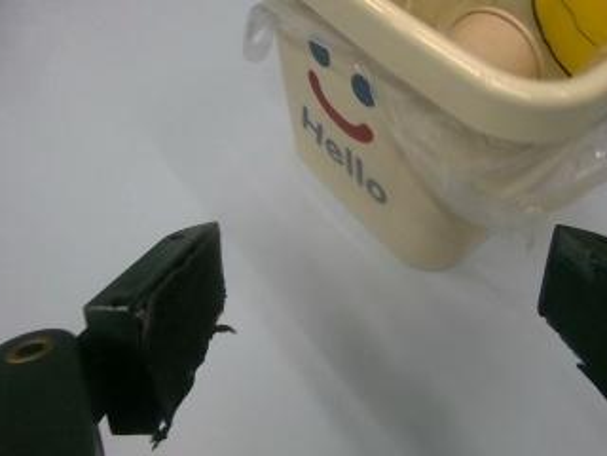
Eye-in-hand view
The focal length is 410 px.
So how far away from us is the bin at (471, 133) in this picture (centimeters)? Just the number.
=> 12.4
So how far away from us is the point at (25, 213) in this picture (centimeters)? Just the number.
=> 26.8
So how far away from us is the point at (175, 23) in this picture (centimeters)? Just the number.
=> 34.9
So how far away from us is the point at (232, 33) in this picture (centimeters)? Just the number.
=> 34.2
